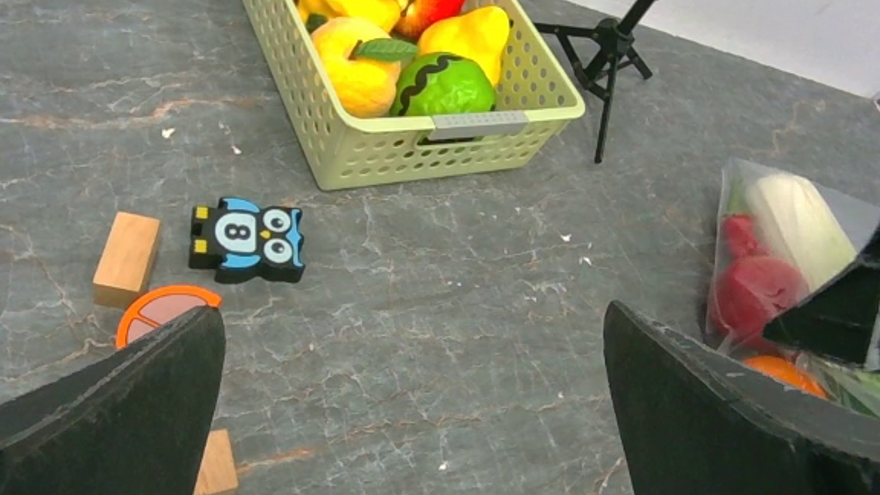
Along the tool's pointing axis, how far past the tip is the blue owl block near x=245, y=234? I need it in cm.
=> 18.2 cm
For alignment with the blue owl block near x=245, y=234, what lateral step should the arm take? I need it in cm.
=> left: 10.6 cm
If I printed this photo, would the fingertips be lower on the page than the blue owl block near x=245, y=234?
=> yes
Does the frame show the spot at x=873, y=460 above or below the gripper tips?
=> below
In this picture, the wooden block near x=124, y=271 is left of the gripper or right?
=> left
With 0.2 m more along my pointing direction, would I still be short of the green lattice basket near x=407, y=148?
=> yes
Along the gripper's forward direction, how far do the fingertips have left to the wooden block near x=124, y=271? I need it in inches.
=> 5.4 in
